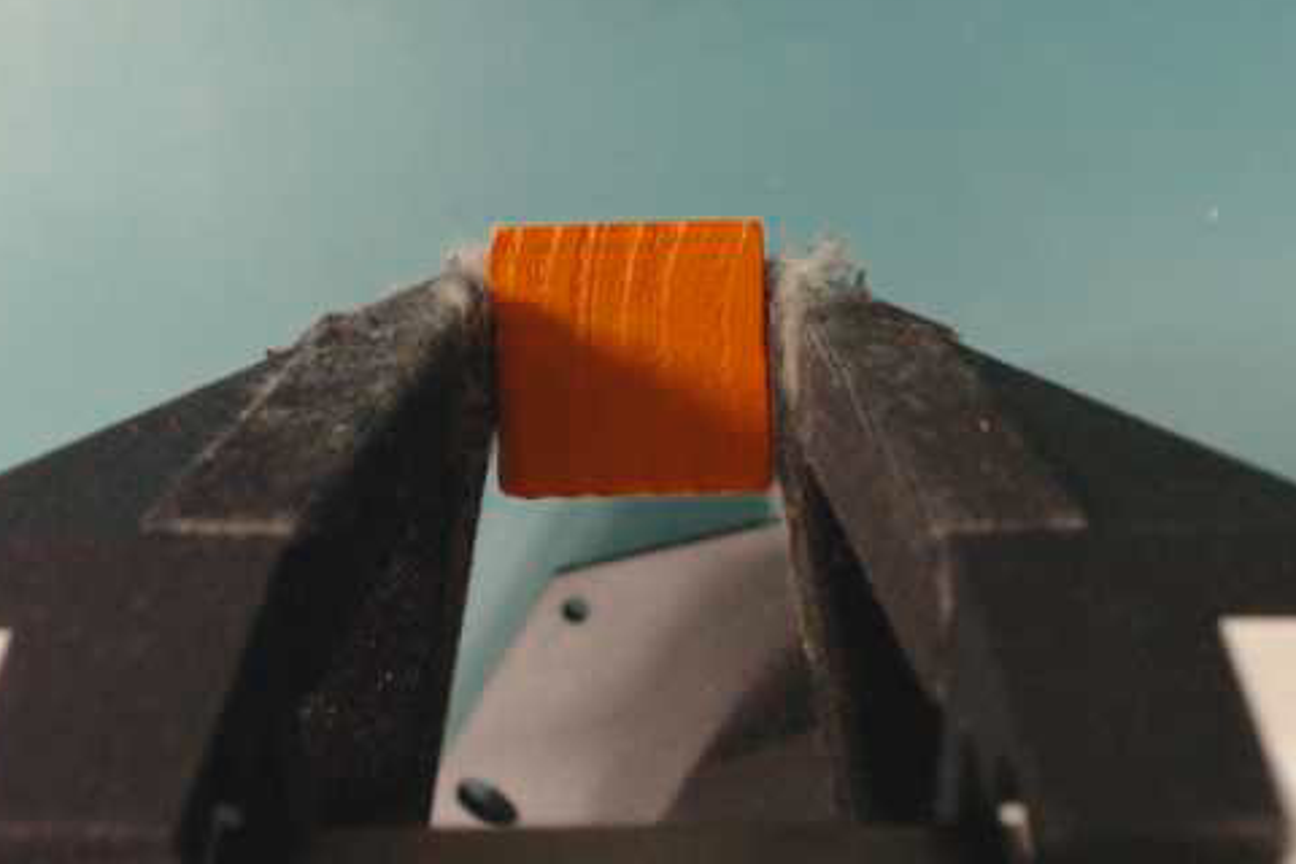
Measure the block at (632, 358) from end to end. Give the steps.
True span ≈ 2.3 cm
Edges: (497, 363), (764, 355)
Span in pixels = sqrt((764 - 497)^2 + (363 - 355)^2) = 267 px
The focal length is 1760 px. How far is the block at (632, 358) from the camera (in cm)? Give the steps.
Distance = focal length * true span / span in pixels = 1760 * 2.3 / 267 = 15.2 cm
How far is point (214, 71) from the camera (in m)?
0.336
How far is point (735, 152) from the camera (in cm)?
32.3
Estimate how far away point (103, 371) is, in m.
0.337
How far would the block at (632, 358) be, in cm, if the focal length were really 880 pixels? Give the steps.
Distance = focal length * true span / span in pixels = 880 * 2.3 / 267 = 7.6 cm
